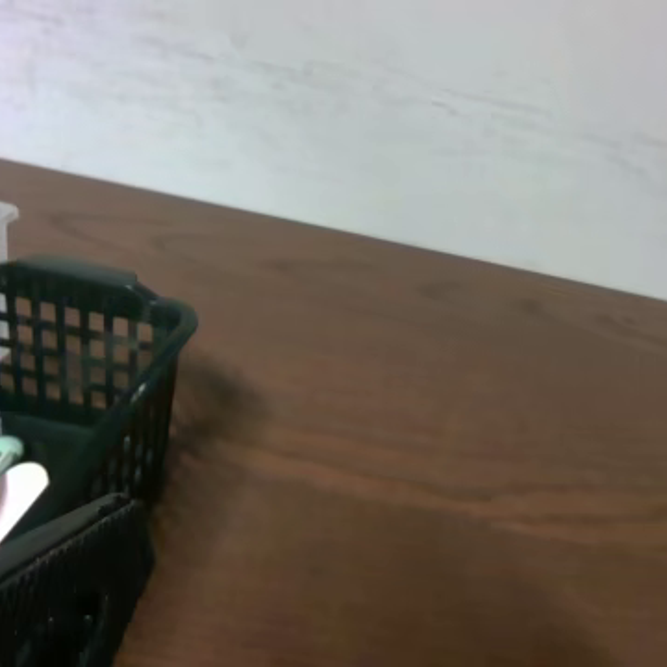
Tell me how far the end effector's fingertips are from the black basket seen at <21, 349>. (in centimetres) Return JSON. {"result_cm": 29.0}
